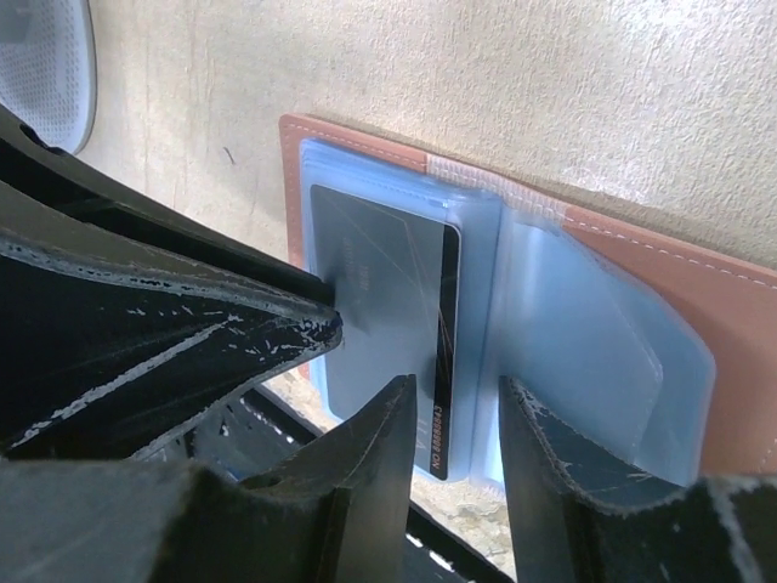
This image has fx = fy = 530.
Query: gripper too close to the grey credit card at <386, 252>. which way should it move sideways, left or right?
Result: right
Query: In camera-relative terms, what left/right, up/down and forward/back movement carries the card holder at <458, 270> to the position of the grey credit card at <386, 252>? Use inches.
Result: 0.8 inches to the left, 0.2 inches up, 0.5 inches forward
